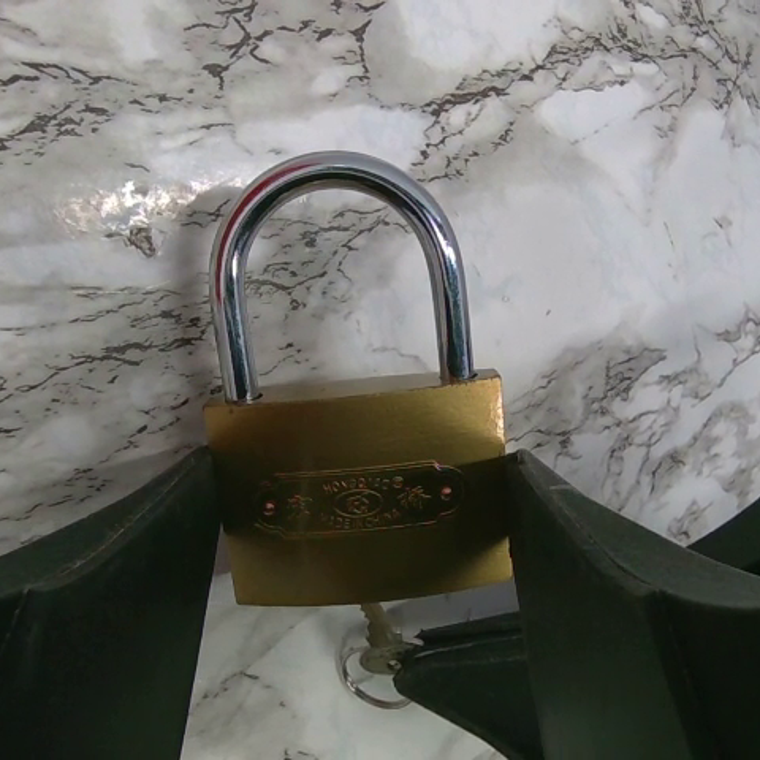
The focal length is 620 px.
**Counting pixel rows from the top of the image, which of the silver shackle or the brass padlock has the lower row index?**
the silver shackle

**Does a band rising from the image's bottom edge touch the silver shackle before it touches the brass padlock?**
no

